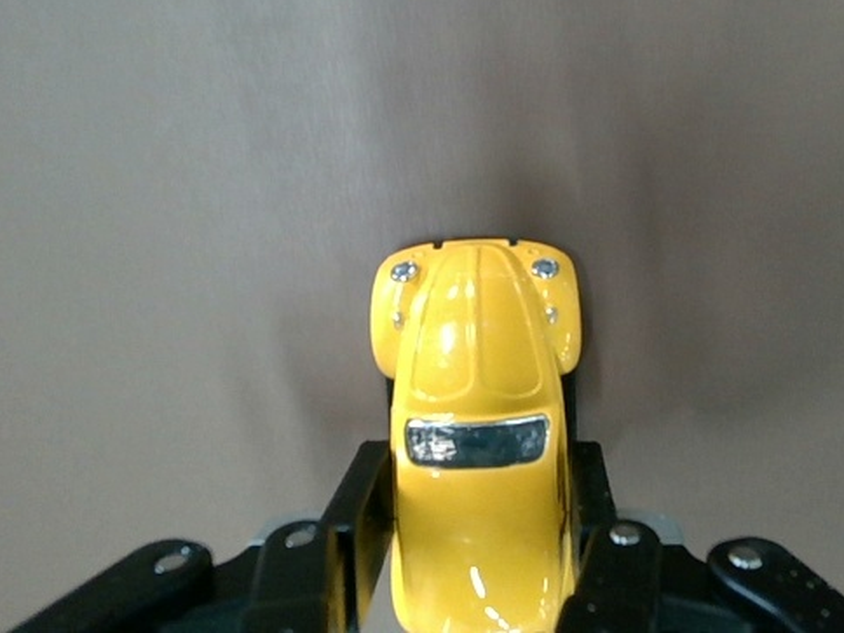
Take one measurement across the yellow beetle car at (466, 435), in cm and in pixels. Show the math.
Real size ≈ 3.6 cm
Edges: (391, 435), (565, 435)
Size in the image = 565 − 391 = 174 px
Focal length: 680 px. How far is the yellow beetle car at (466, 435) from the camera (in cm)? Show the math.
Depth = focal length × real size / size in the image = 680 × 3.6 / 174 = 14.1 cm
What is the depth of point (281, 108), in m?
0.154
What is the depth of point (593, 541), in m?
0.115
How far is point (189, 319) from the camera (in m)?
0.161
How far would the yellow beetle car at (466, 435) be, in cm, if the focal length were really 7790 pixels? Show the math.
Depth = focal length × real size / size in the image = 7790 × 3.6 / 174 = 161.2 cm
